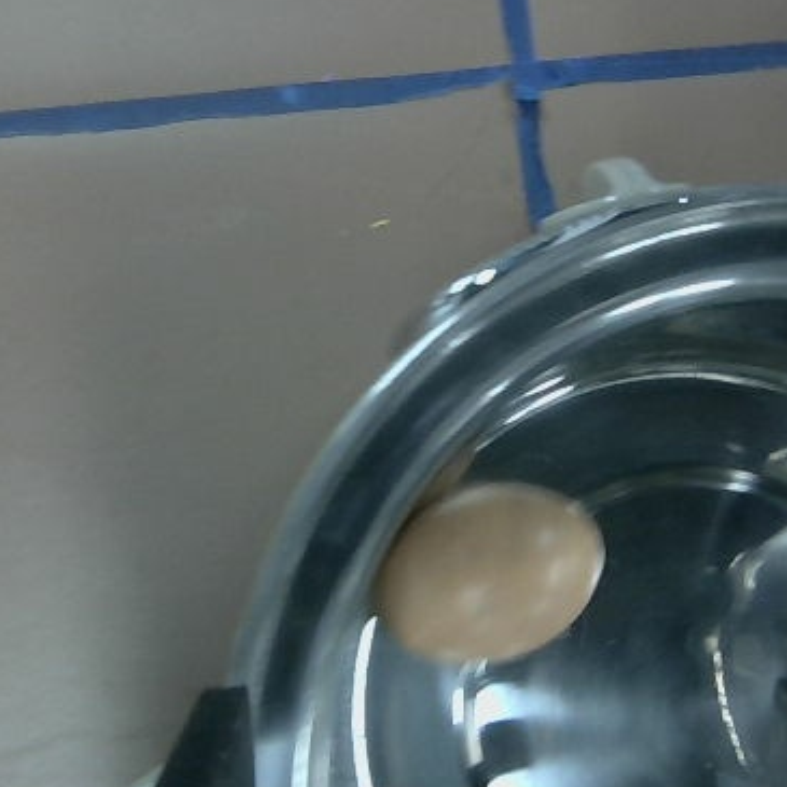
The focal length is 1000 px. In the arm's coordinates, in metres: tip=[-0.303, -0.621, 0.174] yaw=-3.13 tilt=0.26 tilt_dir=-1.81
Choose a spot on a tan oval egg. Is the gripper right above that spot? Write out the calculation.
Tan oval egg: at (494, 568)
Where the gripper would land: (468, 660)
Error right in the picture ≈ 0.005 m
Error up in the picture ≈ 0.021 m
Picture right, in the arm's axes = (cos(yaw), sin(yaw)) = (cos(-3.13), sin(-3.13)) = (-1.000, -0.012)
Picture up, in the arm's axes = (-sin(yaw), cos(yaw)) = (0.012, -1.000)
Move = error right × picture right + error up × picture up = 0.005 × (-1.000, -0.012) + 0.021 × (0.012, -1.000) = (-0.005, -0.021) m
Target = tip + move = (-0.303, -0.621) + (-0.005, -0.021) = (-0.308, -0.642) m
Distance to move = √((-0.005)² + (-0.021)²) = 0.022 m
Lined up (within 0.02 m)? 0.022 ≥ 0.02, so no
